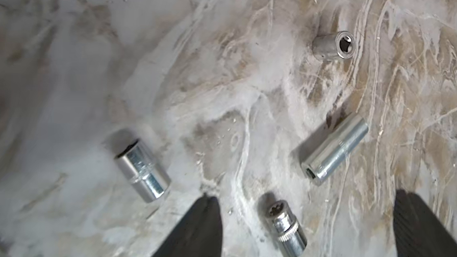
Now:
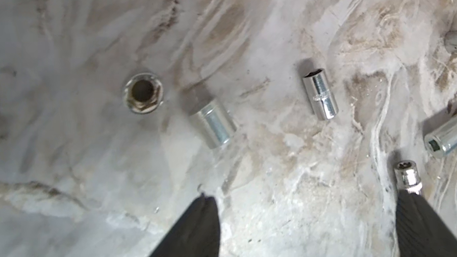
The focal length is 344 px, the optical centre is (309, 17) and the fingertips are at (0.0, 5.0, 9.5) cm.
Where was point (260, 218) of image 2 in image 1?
out of view
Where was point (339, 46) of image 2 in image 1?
[168, 99]
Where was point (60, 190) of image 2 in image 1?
out of view
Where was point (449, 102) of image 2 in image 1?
[327, 114]
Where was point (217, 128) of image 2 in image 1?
out of view
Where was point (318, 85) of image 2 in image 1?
[134, 163]
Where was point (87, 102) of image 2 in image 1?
out of view
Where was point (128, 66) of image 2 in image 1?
out of view
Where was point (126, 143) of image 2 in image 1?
out of view
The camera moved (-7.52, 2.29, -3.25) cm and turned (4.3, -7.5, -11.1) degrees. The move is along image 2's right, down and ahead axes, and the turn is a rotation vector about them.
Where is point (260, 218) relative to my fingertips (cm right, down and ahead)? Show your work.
In image 1: out of view, so can't triangulate
Depth by eye ~ 18.1 cm
Right of the camera ~ -2.6 cm
Down from the camera ~ 9.9 cm
From the fingertips = (right, down, depth) - fingertips = (-2.6, 9.9, 18.1) - (0.0, 5.0, 9.5) = (-2.6, 4.9, 8.6) cm
If I closed now, would that point be between the fingertips? no
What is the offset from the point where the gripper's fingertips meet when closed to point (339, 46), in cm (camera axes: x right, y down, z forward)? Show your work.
In image 1: (168, 99)
Lens distortion: small
Without the rotation = (168, 99) rotated by (-4.3, 7.5, 11.1) degrees = (201, 98)
Shift in x = 201 - 339 = -138 px
Pixels from centre = 201 - 309 = -108 px
Depth = (focal length * move right - pixels from centre * move ahead) / shift = (344 * (-7.52) - (-108) * (-3.25)) / (-138) = (-2586.88 - 351) / (-138) = -2937.88 / (-138) = 21.3 cm
Right of the camera = (x - centre x) * depth / focal length = (339 - 309) * 21.3 / 344 = 1.9 cm
Down from the camera = (y - centre y) * depth / focal length = (46 - 17) * 21.3 / 344 = 1.8 cm
From the fingertips = (right, down, depth) - fingertips = (1.9, 1.8, 21.3) - (0.0, 5.0, 9.5) = (1.9, -3.2, 11.8) cm
If I closed now, would that point be between the fingertips? no
